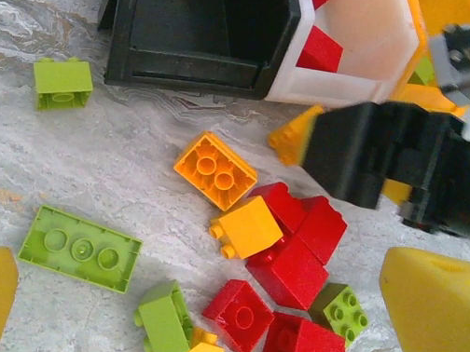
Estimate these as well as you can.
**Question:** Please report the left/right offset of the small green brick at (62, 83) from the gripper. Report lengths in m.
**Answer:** Left: 0.078 m

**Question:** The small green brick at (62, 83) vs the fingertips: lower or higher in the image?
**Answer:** Higher

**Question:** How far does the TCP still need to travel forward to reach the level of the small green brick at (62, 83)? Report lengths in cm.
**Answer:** 13.4 cm

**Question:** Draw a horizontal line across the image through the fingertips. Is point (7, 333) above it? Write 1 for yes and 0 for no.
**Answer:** 0

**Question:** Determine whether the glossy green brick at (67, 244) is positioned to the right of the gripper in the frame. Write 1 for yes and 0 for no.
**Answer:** 0

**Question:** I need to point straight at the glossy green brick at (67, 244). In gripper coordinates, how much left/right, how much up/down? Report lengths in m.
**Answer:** Left: 0.074 m / down: 0.076 m

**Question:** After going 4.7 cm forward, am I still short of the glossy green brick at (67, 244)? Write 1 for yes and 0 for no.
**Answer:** 1

